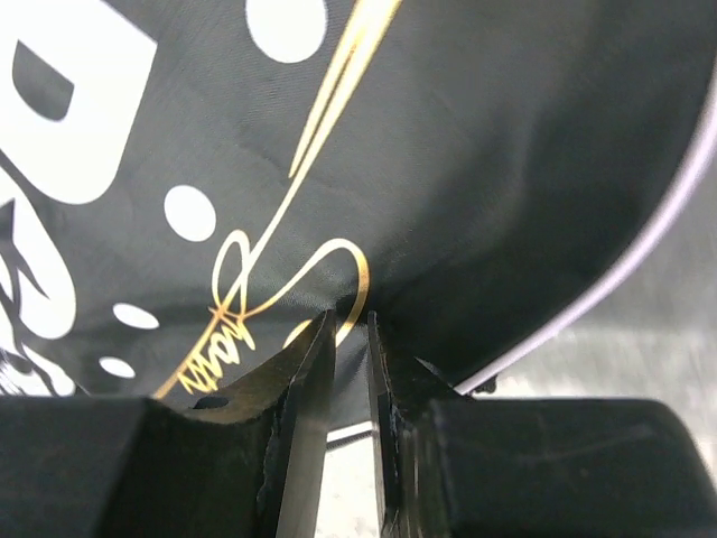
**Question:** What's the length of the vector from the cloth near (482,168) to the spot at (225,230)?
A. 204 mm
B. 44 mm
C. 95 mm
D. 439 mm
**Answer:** C

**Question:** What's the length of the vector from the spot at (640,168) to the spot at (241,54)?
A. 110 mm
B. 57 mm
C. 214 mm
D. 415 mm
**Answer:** A

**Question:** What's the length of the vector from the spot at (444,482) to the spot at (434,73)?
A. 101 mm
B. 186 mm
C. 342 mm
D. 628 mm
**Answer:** A

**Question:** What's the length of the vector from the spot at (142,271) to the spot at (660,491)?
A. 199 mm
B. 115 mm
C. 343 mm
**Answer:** A

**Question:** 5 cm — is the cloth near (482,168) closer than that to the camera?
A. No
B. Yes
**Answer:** A

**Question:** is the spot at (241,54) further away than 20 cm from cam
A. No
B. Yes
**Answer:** A

